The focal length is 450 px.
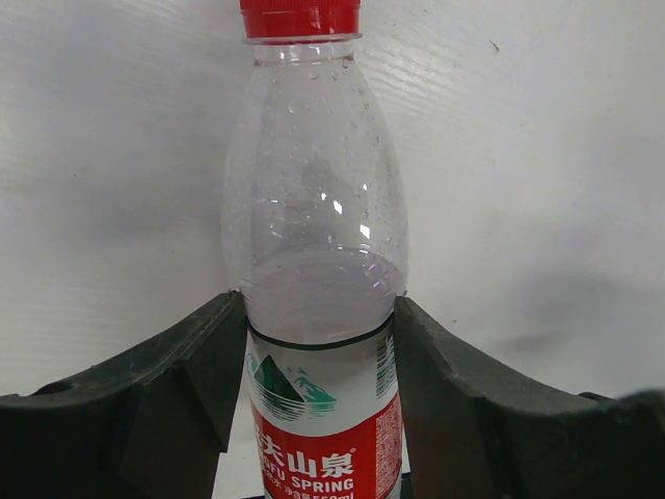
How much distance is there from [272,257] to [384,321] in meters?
0.039

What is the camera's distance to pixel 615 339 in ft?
1.381

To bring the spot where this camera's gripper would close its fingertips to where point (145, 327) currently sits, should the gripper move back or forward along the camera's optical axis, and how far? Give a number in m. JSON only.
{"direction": "forward", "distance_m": 0.058}

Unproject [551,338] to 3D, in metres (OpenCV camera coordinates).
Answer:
(0.180, 0.073, 0.368)

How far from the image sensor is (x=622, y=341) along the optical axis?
43.0 centimetres

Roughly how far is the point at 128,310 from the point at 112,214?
0.150 feet

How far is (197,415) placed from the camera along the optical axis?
96 mm

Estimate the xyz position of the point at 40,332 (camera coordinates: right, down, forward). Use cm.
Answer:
(-12.3, 3.5, 18.7)

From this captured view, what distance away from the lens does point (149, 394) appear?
72mm

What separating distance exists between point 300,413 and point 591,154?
25.8 cm

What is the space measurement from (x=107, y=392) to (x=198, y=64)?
13.8 cm

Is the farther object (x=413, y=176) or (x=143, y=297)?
(x=413, y=176)

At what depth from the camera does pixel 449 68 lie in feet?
0.714

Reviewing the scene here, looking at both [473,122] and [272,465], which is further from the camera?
[473,122]

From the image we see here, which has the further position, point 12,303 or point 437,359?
point 12,303

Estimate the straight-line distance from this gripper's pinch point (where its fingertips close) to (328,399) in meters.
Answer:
0.030

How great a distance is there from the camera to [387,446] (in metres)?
0.164

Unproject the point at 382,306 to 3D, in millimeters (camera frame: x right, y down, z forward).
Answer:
(15, 17, 135)

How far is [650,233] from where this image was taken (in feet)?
1.197

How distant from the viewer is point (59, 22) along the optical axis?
147mm

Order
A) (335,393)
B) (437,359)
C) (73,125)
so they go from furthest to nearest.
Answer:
(73,125), (335,393), (437,359)

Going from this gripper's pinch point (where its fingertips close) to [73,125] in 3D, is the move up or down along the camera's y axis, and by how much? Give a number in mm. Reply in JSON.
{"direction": "up", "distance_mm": 63}

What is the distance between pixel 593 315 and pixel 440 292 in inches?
7.37

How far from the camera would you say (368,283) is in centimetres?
13.2

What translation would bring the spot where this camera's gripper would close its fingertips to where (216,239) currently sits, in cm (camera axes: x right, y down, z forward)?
(-4.8, -2.3, 5.5)

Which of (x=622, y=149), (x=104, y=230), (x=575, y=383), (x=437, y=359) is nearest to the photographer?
(x=437, y=359)

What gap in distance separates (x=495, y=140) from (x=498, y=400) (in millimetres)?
214
